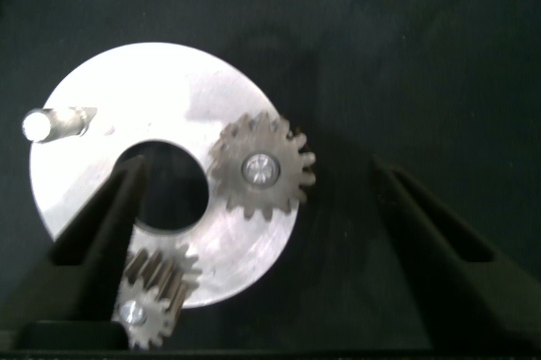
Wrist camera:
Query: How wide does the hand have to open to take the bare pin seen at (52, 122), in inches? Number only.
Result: 0.5
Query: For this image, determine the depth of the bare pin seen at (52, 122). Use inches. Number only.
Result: 5.3
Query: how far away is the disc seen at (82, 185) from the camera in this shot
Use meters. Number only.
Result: 0.167
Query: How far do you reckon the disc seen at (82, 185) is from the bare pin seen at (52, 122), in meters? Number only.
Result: 0.043
